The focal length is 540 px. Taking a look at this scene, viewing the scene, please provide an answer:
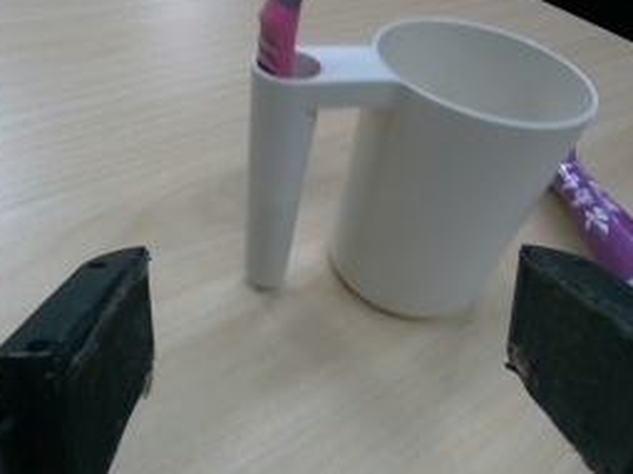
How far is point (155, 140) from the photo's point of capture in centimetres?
28.6

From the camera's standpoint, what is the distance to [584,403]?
0.082 meters

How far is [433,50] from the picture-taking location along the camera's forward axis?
212mm

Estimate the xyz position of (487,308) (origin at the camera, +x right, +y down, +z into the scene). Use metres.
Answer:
(0.074, 0.031, 0.238)

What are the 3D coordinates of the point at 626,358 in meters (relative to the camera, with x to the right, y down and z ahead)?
(0.041, 0.016, 0.073)

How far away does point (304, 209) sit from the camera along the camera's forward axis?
0.264m

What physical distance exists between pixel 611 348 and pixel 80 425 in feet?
0.239

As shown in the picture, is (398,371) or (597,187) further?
(597,187)

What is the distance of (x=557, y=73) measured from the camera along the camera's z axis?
0.670ft

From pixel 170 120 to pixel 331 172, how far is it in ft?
0.319

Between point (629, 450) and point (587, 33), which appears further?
point (587, 33)

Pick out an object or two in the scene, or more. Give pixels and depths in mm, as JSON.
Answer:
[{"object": "pink toothbrush", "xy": [284, 11], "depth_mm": 144}, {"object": "cup", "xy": [453, 179], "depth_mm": 175}]

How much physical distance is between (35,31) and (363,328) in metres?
0.306

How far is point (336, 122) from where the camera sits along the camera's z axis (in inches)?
12.87

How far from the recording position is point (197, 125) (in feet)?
0.995

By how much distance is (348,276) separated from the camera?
0.227 meters

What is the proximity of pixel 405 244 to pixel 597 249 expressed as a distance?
11.0 centimetres
